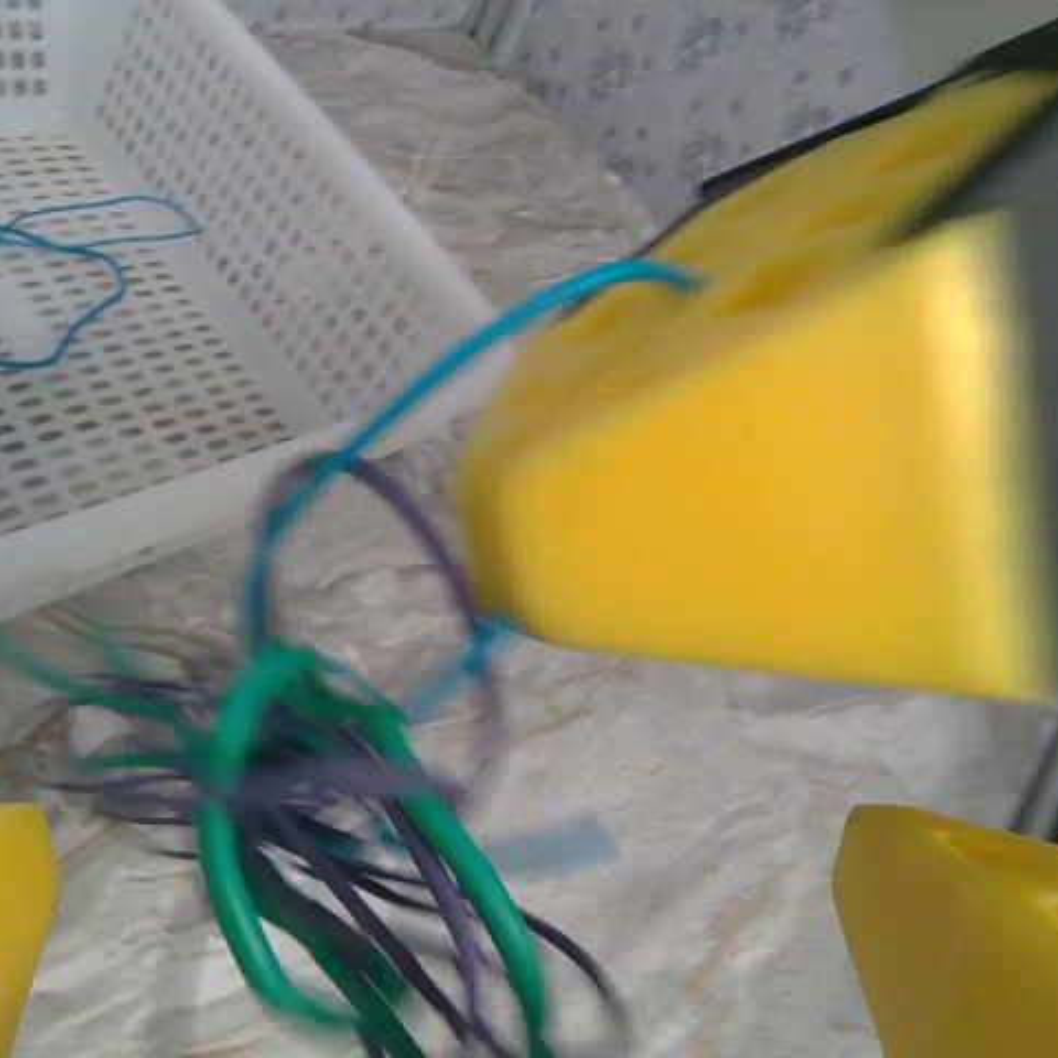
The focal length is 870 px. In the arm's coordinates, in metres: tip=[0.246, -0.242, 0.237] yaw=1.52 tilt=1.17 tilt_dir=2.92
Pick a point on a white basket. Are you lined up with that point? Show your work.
White basket: at (267, 329)
Going straight down, the gripper lands at: (444, 855)
Error right in the image ~ -0.016 m
Error up in the image ~ 0.314 m
Image right, in the arm's axes = (cos(yaw), sin(yaw)) = (cos(1.52), sin(1.52)) = (0.051, 0.999)
Image up, in the arm's axes = (-sin(yaw), cos(yaw)) = (-0.999, 0.051)
Move = error right * image right + error up * image up = -0.016 * (0.051, 0.999) + 0.314 * (-0.999, 0.051) = (-0.315, 0.000) m
New position = tip + move = (0.246, -0.242) + (-0.315, 0.000) = (-0.069, -0.242) m
Length of the move = sqrt((-0.315)**2 + 0.000**2) = 0.315 m
Lined up (within 0.02 m)? 0.315 >= 0.02, so no
